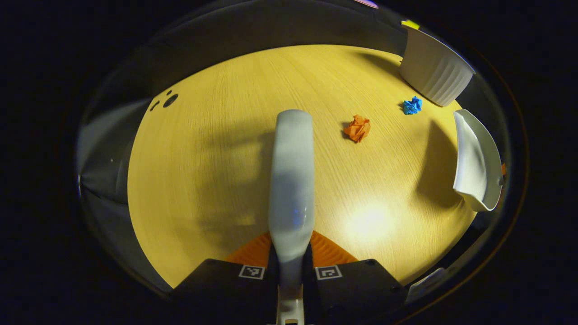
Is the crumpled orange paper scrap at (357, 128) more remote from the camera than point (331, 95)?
nope
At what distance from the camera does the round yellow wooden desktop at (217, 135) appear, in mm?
183 mm
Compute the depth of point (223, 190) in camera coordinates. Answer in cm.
16.0 cm
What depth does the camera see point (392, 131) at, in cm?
17.1 cm
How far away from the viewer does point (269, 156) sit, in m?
0.171 m
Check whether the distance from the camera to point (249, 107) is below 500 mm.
yep
